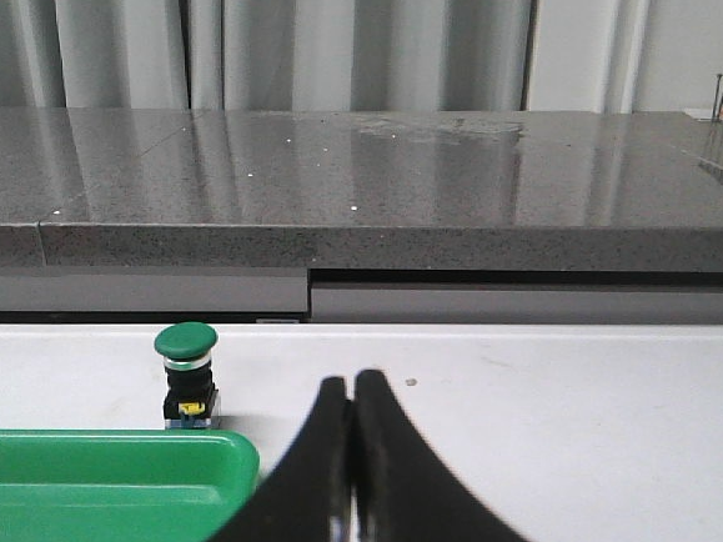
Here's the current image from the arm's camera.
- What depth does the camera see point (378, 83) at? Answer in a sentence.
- Point (378, 83) lies at roughly 111.1 centimeters from the camera.
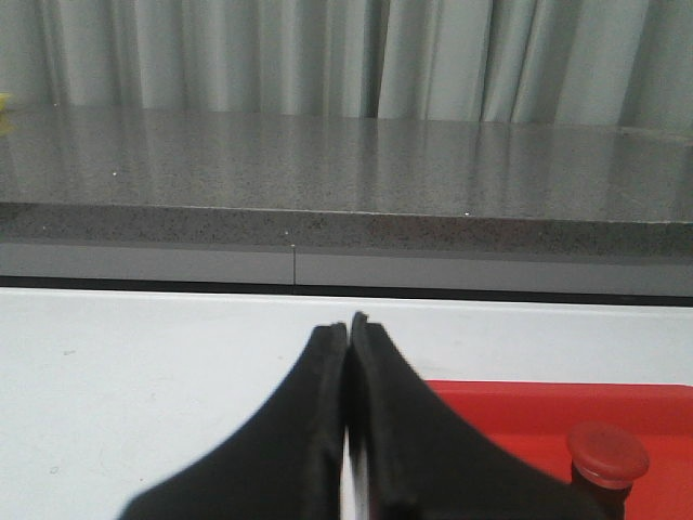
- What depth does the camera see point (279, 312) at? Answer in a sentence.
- Point (279, 312) lies at roughly 53.7 centimeters from the camera.
